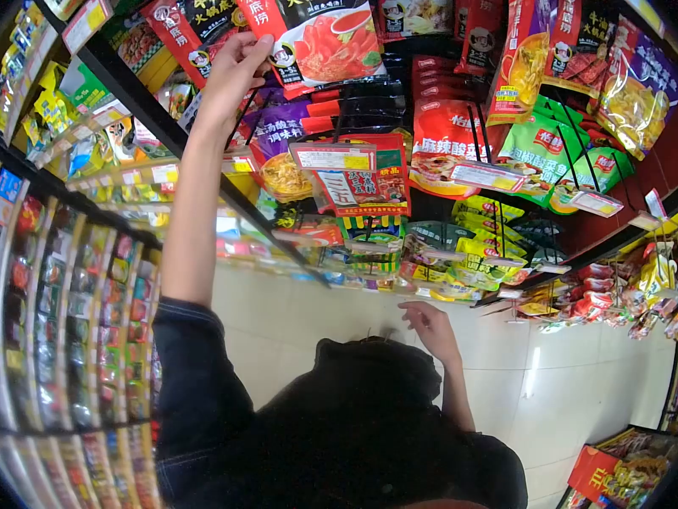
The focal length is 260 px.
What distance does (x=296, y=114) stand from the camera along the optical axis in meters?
0.44

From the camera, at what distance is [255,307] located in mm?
1554

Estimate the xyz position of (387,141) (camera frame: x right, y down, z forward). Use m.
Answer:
(0.070, -0.162, 0.346)

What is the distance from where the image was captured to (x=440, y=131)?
398 mm

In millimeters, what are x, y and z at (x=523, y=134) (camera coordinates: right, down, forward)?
(350, -224, 361)

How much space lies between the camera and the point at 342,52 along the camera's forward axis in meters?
0.25

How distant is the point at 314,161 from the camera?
0.31 meters

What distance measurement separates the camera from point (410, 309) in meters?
0.50

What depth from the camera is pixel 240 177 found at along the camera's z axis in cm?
58.4

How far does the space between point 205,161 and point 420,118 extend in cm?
34.2

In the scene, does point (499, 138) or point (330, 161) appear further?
point (499, 138)

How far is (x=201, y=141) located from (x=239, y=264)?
4.820 ft

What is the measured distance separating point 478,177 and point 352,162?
0.15 metres

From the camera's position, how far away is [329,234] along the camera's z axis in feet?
2.63

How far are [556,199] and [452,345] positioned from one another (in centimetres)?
44.2

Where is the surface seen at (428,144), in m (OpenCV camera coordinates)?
(0.168, -0.204, 0.434)

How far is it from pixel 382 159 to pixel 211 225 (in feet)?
0.87

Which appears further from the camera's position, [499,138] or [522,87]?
[499,138]

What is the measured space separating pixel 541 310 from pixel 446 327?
646mm

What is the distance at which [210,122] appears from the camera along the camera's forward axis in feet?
0.75
